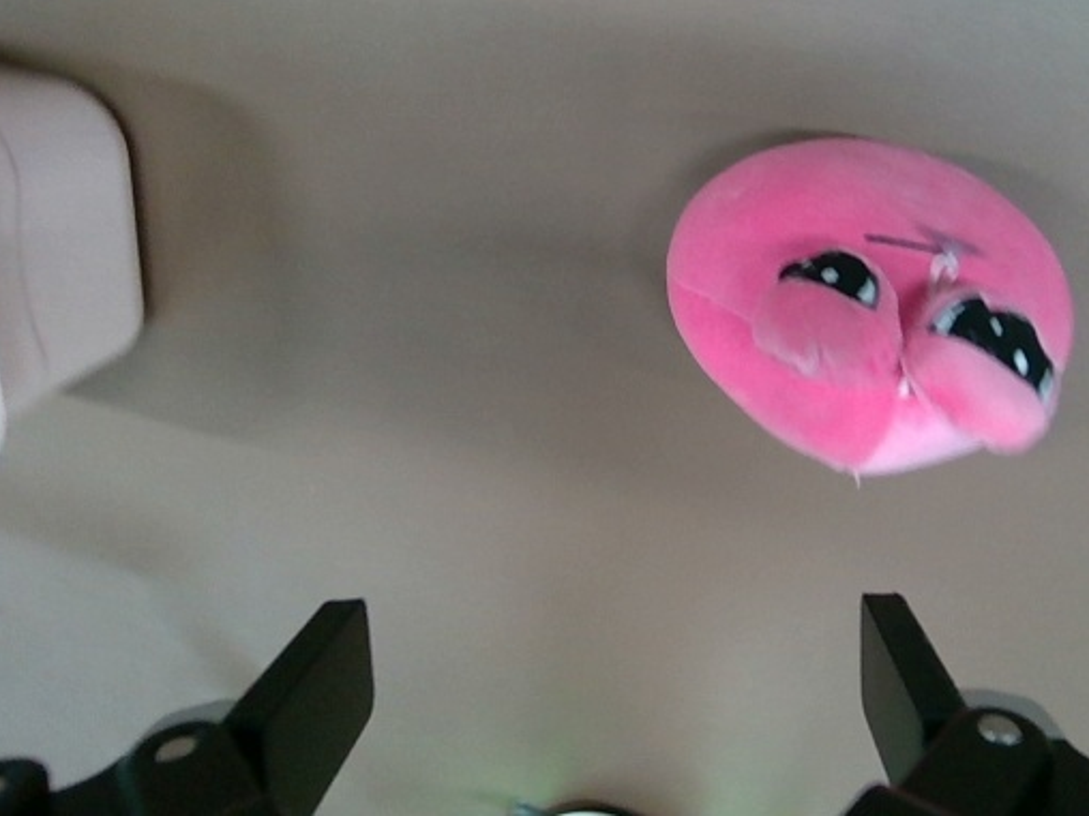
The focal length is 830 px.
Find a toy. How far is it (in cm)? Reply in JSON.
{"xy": [864, 296], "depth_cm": 28.3}
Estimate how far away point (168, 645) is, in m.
0.73
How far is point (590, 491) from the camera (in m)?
0.56
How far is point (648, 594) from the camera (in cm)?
57.5
